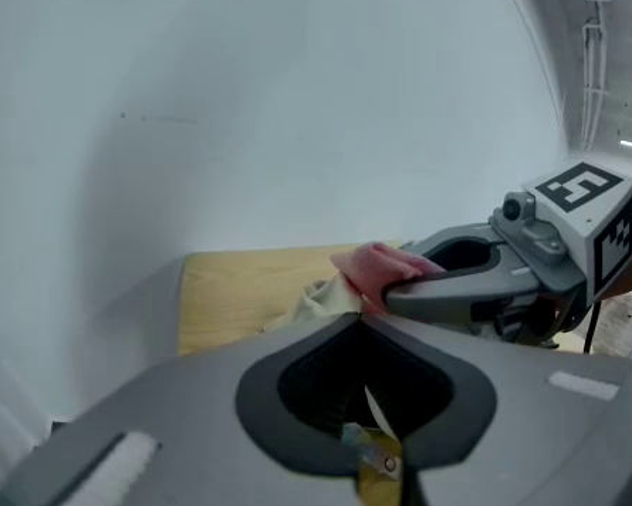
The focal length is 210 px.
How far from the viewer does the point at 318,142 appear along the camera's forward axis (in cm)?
42.3

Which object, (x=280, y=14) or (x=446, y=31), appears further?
(x=446, y=31)

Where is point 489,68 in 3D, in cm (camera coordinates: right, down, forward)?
(71.4, -75.7, 50.0)

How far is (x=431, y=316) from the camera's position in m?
0.130

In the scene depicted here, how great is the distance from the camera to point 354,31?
0.313 meters

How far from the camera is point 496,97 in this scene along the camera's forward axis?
0.592 metres

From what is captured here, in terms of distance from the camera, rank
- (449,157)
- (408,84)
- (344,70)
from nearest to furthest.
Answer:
(344,70) < (408,84) < (449,157)

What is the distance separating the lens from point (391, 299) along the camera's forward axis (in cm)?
14.2

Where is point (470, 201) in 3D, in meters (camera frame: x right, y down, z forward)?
(0.717, -0.219, 0.813)

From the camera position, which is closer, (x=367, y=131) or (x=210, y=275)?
(x=210, y=275)

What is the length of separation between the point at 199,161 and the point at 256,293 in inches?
9.97

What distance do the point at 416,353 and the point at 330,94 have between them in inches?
18.92

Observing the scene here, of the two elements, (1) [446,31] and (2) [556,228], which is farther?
(1) [446,31]

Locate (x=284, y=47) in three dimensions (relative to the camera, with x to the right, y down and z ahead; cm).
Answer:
(-7.9, -38.0, 29.6)

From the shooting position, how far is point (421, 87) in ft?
1.447

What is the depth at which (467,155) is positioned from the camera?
0.662 meters

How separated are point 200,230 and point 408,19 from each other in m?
0.737

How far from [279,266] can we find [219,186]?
192 millimetres

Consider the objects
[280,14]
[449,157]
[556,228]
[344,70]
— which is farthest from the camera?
[449,157]

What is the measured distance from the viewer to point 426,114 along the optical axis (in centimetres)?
49.2

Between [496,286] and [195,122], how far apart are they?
1.509 ft

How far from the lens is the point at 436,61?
413 millimetres

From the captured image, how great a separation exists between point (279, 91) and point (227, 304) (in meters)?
0.384
